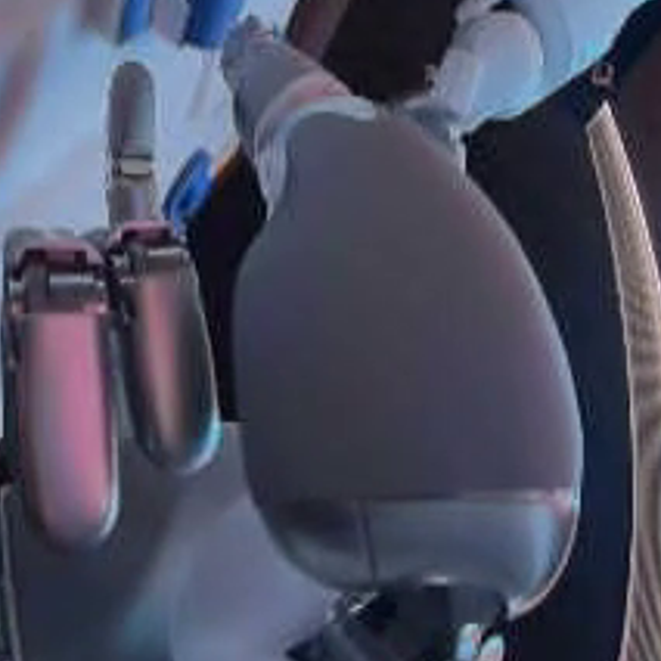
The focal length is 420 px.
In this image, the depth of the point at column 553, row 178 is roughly 2.04m.
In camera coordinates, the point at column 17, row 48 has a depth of 0.08m.
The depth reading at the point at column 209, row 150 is 0.36m.
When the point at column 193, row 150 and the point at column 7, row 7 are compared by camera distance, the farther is the point at column 193, row 150.
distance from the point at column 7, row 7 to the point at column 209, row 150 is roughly 0.30m
